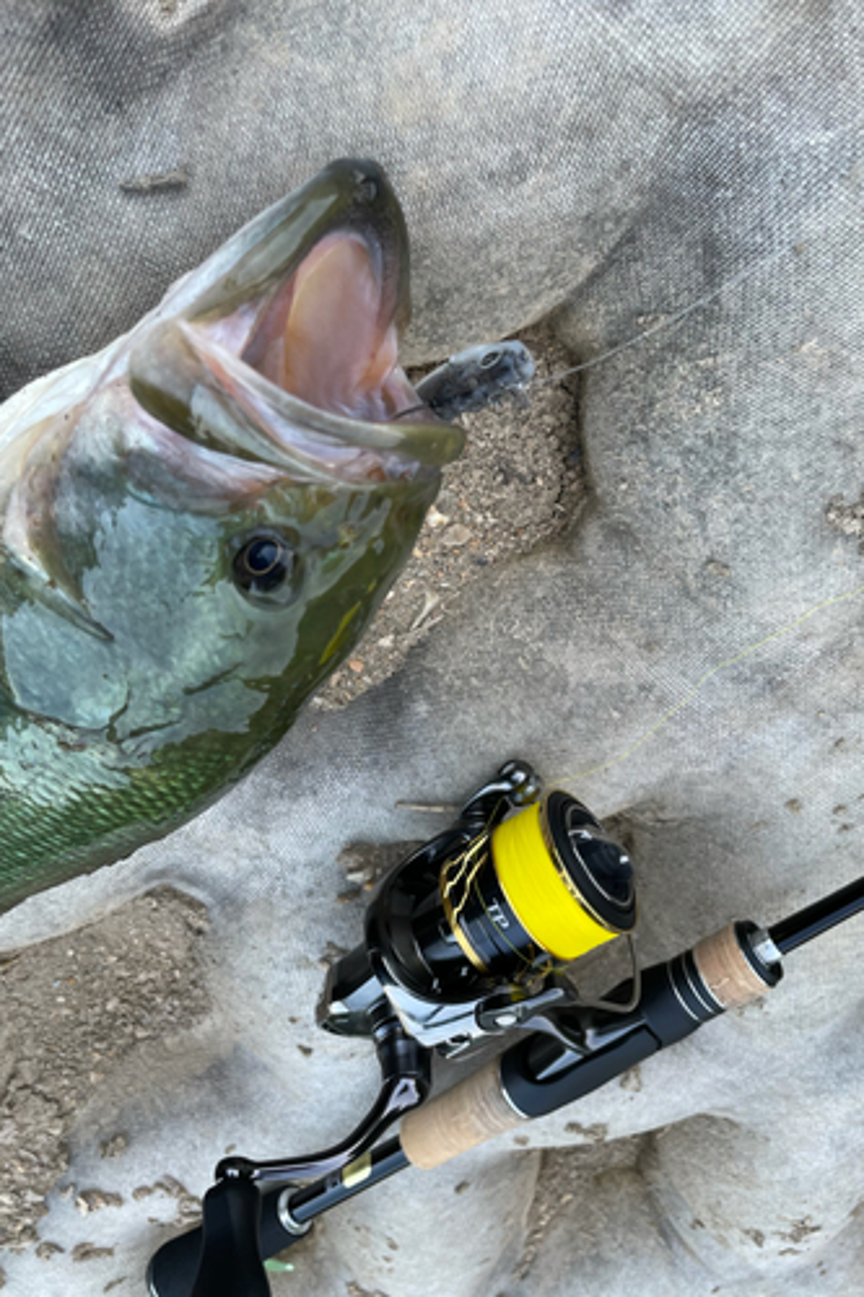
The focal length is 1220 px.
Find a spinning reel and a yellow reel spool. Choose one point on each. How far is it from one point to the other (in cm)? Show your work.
Spinning reel: at (486, 922), depth ≈ 37.3 cm
Yellow reel spool: at (543, 891), depth ≈ 36.1 cm
Offset in the image plane ≈ 2.0 cm
Depth offset = 37.3 - 36.1 = 1.2 cm
Total distance = sqrt(offset in the image plane^2 + depth offset^2) = sqrt(2.0^2 + 1.2^2) = 2.3 cm
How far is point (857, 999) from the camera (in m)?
0.463
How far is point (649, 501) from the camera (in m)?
0.378
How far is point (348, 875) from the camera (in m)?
0.434
